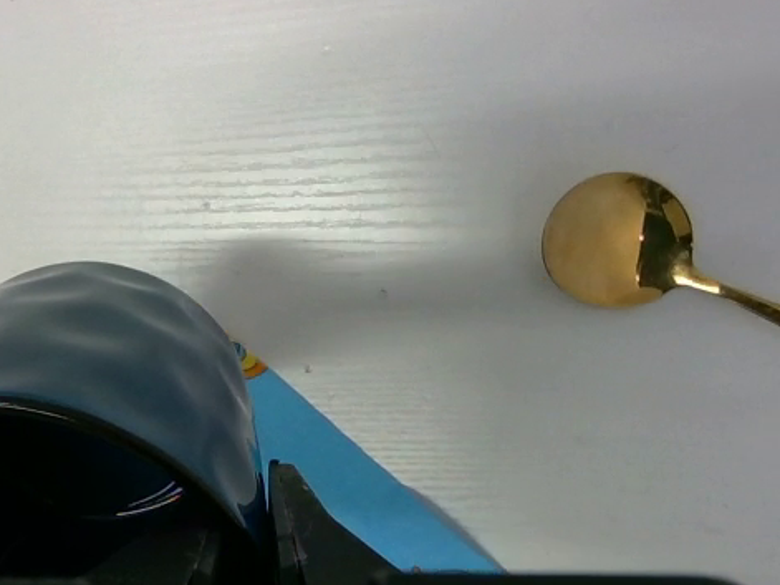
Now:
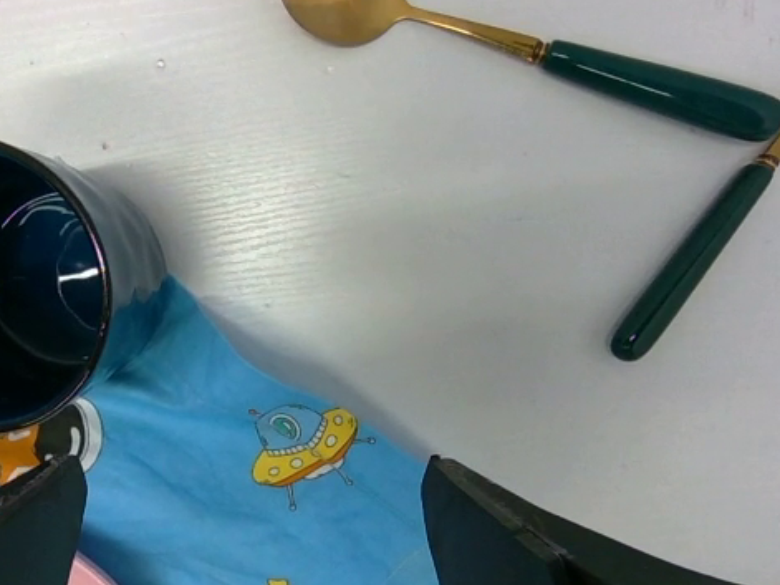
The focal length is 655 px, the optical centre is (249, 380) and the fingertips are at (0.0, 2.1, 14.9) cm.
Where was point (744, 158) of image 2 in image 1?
out of view
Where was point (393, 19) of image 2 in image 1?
[669, 285]
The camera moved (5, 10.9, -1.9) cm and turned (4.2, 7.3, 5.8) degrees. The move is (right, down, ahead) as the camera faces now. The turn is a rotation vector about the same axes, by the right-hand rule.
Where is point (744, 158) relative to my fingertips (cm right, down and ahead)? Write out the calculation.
Same point in image 1: out of view, so can't triangulate
Estimated depth: about 23.8 cm
Right of the camera: about 18.3 cm
Down from the camera: about -8.2 cm
From the fingertips = (right, down, depth) - fingertips = (18.3, -8.2, 23.8) - (0.0, 2.1, 14.9) = (18.3, -10.3, 8.9) cm
Would closing now pinch that exact spot? no
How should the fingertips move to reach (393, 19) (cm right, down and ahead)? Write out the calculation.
Same point in image 1: (669, 285)
Lens distortion: small
Corrected for the turn = (669, 285) rotated by (-4.2, -7.3, -5.8) degrees = (548, 304)
Disparity in y = 304 - 19 = 285 px
Pixels from centre = 304 - 380 = -76 px
Depth = (focal length * move down - pixels from centre * move ahead) / disparity = (655 * 10.9 - (-76) * (-1.9)) / 285 = (7139.5 - 144.4) / 285 = 6995.1 / 285 = 24.5 cm
Right of the camera: about 5.5 cm
Down from the camera: about -13.6 cm
From the fingertips = (right, down, depth) - fingertips = (5.5, -13.6, 24.5) - (0.0, 2.1, 14.9) = (5.5, -15.7, 9.6) cm
Would closing now pinch that exact spot? no
